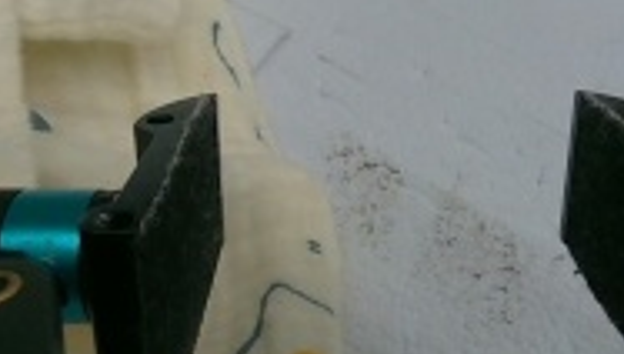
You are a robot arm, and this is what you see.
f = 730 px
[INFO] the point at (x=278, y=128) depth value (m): 0.166
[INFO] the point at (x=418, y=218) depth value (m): 0.158
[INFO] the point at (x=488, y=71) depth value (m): 0.183
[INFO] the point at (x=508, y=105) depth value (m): 0.178
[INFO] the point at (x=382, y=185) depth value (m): 0.161
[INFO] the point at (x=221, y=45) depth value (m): 0.174
